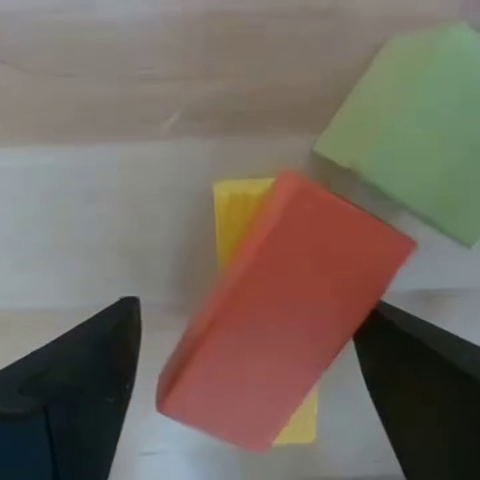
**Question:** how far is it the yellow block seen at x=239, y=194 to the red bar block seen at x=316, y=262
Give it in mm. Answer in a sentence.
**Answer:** The yellow block seen at x=239, y=194 and the red bar block seen at x=316, y=262 sit about 29 millimeters from each other.

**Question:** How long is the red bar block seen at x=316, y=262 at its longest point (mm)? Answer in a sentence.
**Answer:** The physical length of the red bar block seen at x=316, y=262 comes to roughly 61 millimeters.

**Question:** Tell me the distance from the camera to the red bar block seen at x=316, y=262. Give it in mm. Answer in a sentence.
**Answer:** Seen from the camera, the red bar block seen at x=316, y=262 lies at a depth of 89 millimeters.

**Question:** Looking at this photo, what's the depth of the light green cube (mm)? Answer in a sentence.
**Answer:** The light green cube is at a depth of 85 millimeters.

